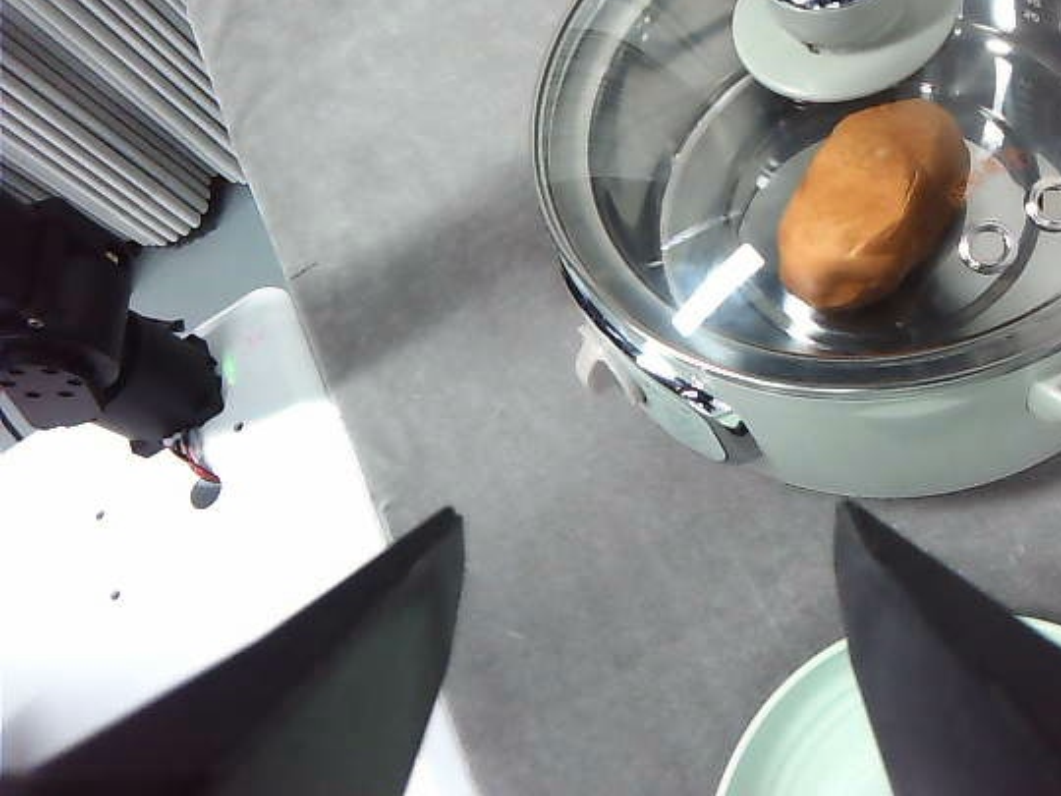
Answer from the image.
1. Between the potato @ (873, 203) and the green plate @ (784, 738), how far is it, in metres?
0.206
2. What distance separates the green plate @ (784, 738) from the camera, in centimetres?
34.2
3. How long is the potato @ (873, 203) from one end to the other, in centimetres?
9.0
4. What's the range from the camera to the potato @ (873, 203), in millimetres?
327
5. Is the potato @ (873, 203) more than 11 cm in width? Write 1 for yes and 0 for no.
0
